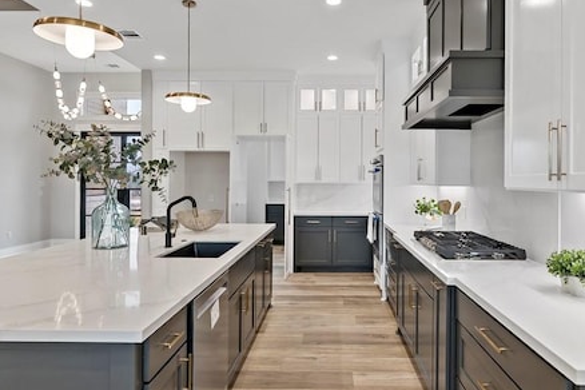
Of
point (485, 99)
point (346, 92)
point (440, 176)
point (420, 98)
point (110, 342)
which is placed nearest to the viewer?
point (110, 342)

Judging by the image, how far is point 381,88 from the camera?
16.3 ft

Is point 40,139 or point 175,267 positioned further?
point 40,139

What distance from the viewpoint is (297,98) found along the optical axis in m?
6.55

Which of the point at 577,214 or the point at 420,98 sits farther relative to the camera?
the point at 420,98

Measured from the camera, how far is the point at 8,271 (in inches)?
86.1

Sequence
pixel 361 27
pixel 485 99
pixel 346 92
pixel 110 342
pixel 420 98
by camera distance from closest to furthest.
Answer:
pixel 110 342
pixel 485 99
pixel 420 98
pixel 361 27
pixel 346 92

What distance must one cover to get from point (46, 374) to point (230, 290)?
1345mm

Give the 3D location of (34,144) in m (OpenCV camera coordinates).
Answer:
(-4.29, -0.86, 7.82)

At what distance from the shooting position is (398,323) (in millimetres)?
3724

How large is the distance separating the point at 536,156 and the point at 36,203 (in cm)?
815

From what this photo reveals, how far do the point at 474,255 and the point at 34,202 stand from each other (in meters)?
7.62

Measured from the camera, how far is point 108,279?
2.02m

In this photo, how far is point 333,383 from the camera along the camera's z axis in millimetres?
2957

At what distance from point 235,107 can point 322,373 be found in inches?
171

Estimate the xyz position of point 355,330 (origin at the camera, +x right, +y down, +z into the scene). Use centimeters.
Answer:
(57, 120, 397)

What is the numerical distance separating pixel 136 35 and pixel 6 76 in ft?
11.0

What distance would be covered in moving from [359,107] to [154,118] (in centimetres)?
302

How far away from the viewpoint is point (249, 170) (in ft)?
27.1

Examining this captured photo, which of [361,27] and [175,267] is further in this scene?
[361,27]

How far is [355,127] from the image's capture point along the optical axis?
21.2ft

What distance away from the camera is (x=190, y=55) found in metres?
5.73

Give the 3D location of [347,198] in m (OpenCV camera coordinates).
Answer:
(0.89, 0.05, 6.93)
